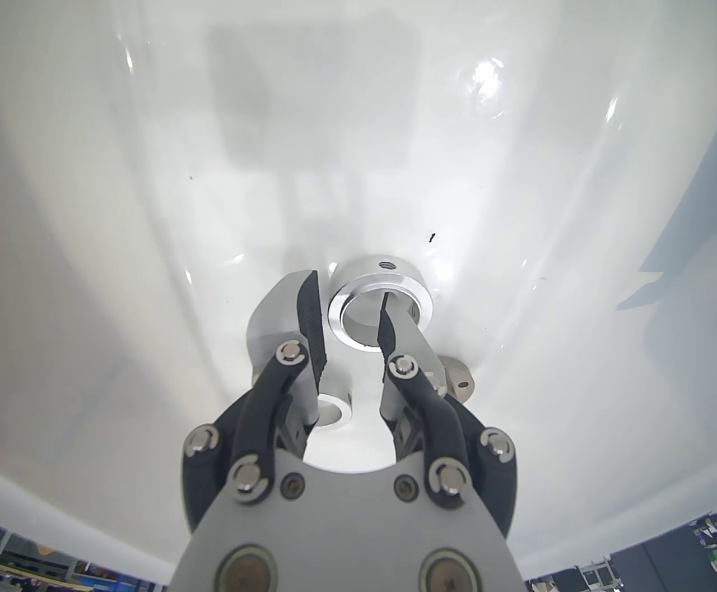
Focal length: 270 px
distance camera the point at [293, 402]
Give it in mm. Answer: about 83 millimetres
How far is the glossy white tray at [167, 167] from where the picture was taken? Give it in mm. Answer: about 98 millimetres
Find the distance between the glossy white tray at [167, 167] and the point at [164, 361]. Give it in mm. Answer: about 121 millimetres
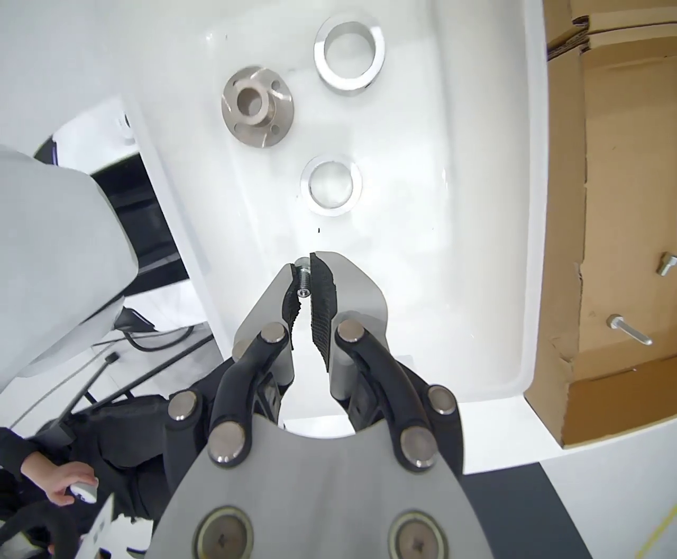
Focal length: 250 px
distance camera the flanged hub at [258, 105]
Give it in mm. Answer: about 180 millimetres
How far is the white tray at [476, 263] from where the picture was taken? Give it in mm. Answer: about 223 millimetres
Find the distance between the small silver bolt at [303, 275] and the point at [443, 355]. Give it in mm. Answer: about 214 millimetres
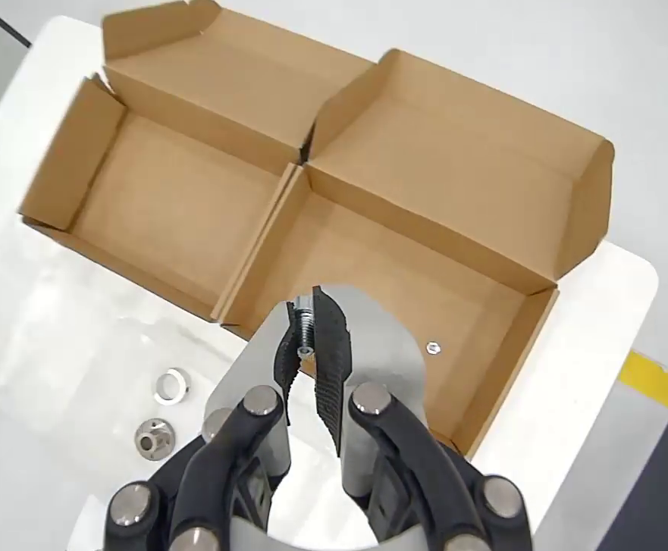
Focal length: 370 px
distance camera the tiny silver nut at [434, 349]
Give it in mm. Answer: about 445 millimetres
How far is the point at [603, 100] from where the picture was taken? Give it in mm. Answer: about 1174 millimetres
Find the distance between the point at [334, 303] and the tiny silver nut at [434, 349]. Give it in mm. Answer: about 363 millimetres
